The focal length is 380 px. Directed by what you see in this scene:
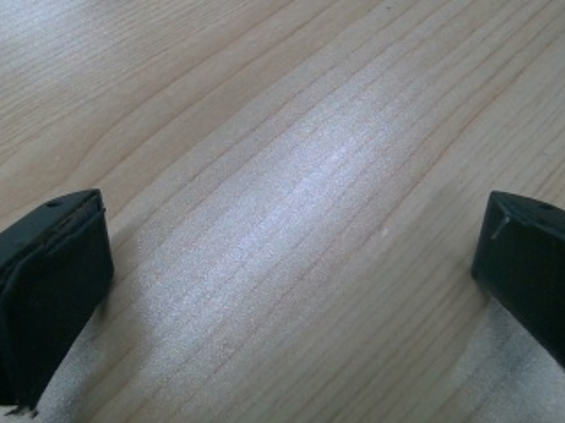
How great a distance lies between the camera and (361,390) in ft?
0.29

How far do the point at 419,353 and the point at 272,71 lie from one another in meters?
0.09

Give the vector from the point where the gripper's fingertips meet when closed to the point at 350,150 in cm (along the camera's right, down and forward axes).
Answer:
(1.4, -2.0, 0.3)

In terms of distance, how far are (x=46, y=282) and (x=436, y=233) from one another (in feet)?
0.30

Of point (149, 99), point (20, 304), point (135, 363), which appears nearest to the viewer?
point (20, 304)

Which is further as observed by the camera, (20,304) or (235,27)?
(235,27)

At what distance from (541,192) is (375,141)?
0.05 m

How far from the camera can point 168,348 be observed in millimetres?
91

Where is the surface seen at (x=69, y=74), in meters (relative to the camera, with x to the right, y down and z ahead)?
(-0.068, -0.044, 0.120)

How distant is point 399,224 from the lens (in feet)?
0.35

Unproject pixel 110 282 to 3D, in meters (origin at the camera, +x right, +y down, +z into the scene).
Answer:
(-0.044, 0.018, 0.096)

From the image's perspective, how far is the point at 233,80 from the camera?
12.2 cm

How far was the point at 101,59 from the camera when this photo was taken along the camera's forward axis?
0.404 ft

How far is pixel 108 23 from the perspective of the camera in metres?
0.13

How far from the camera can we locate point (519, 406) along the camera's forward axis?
9.1cm

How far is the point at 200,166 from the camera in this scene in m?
0.11

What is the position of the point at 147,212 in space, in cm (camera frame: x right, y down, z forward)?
(-3.7, 0.0, 10.4)

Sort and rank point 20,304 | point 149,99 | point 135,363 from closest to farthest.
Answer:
point 20,304 → point 135,363 → point 149,99

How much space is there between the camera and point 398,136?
11.7 centimetres

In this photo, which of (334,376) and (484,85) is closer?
(334,376)

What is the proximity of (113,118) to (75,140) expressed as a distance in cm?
1.3

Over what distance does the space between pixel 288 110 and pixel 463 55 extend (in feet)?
0.21

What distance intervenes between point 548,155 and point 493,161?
0.02 m

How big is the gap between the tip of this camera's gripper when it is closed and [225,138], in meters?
0.03

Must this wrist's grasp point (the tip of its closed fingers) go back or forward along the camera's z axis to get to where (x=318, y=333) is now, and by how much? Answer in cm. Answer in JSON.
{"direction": "back", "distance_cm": 1.8}

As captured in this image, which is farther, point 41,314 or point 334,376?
point 334,376

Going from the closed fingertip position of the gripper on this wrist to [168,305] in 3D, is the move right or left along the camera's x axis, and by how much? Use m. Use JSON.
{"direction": "left", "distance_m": 0.034}
